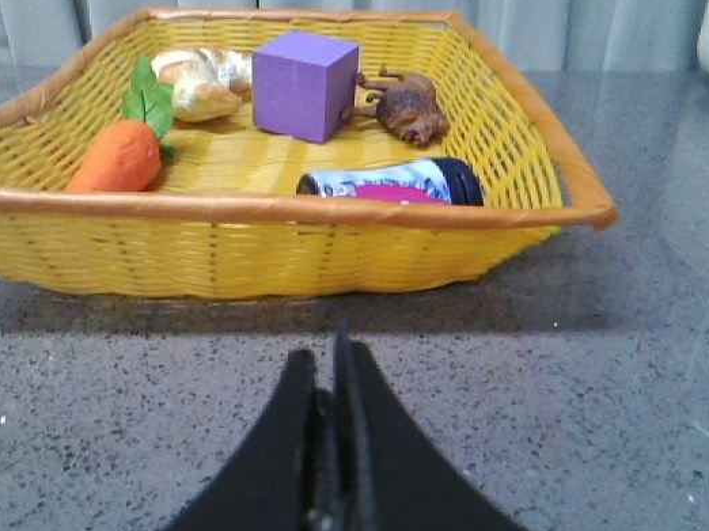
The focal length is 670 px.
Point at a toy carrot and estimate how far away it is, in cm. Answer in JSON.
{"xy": [121, 162], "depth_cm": 37.0}
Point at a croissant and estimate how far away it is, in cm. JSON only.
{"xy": [211, 78], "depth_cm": 50.5}
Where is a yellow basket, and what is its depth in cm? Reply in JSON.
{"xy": [220, 230], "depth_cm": 25.2}
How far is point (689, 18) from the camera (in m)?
0.708
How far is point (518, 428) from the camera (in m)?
0.232
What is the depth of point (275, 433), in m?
0.083
